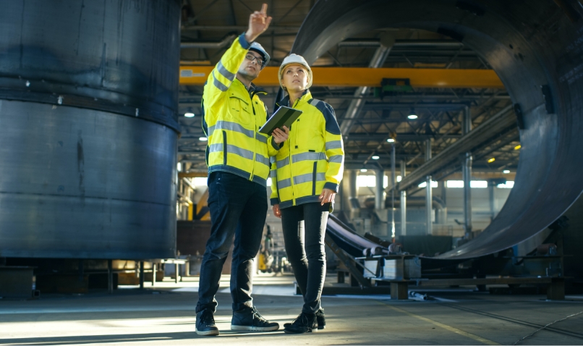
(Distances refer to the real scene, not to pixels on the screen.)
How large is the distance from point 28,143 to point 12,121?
0.91 ft

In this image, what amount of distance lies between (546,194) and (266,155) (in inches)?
147

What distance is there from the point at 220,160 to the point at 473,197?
33024 millimetres

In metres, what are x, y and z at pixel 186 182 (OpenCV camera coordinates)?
(-5.50, 0.51, 27.14)

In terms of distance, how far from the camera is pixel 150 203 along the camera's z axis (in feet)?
20.6

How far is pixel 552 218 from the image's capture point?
4871 mm

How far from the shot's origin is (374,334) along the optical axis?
2.45 metres

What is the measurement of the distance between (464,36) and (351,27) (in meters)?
1.57

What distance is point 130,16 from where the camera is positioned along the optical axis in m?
6.18

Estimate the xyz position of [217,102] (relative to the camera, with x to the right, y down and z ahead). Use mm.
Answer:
(-391, -372, 2734)

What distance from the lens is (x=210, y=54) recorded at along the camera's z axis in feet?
48.9

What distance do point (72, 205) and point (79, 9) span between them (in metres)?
2.17

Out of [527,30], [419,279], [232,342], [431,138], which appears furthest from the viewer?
[431,138]

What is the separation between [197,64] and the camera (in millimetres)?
14055

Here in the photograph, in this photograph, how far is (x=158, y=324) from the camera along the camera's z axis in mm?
2980

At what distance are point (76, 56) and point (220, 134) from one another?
3790 millimetres

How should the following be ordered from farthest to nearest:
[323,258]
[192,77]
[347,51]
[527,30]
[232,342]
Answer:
[347,51]
[192,77]
[527,30]
[323,258]
[232,342]

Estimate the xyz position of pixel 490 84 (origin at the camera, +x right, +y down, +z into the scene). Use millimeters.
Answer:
(4746, -2110, 12359)

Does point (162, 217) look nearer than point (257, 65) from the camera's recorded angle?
No

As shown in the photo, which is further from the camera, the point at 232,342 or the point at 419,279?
the point at 419,279

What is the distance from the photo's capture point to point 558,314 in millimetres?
3398

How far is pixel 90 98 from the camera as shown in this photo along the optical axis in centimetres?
578

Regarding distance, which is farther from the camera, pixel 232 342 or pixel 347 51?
pixel 347 51
